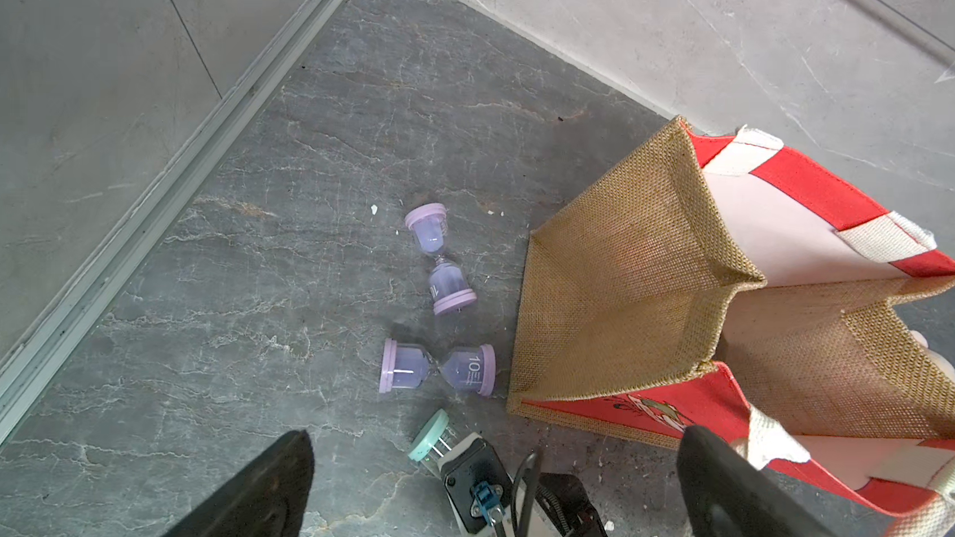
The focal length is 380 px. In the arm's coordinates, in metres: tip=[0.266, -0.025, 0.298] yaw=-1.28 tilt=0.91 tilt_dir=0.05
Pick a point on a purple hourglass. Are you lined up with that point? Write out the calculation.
Purple hourglass: at (444, 267)
Spot straight below the gripper: (406, 427)
Error right in the image ≈ 0.024 m
Error up in the image ≈ 0.138 m
Image right, in the arm's axes = (cos(yaw), sin(yaw)) = (cos(-1.28), sin(-1.28)) = (0.287, -0.958)
Image up, in the arm's axes = (-sin(yaw), cos(yaw)) = (0.958, 0.287)
Move = error right × image right + error up × image up = 0.024 × (0.287, -0.958) + 0.138 × (0.958, 0.287) = (0.139, 0.017) m
New position = tip + move = (0.266, -0.025) + (0.139, 0.017) = (0.405, -0.008) m
Distance to move = √(0.139² + 0.017²) = 0.140 m
Lined up (within 0.02 m)? 0.140 ≥ 0.02, so no
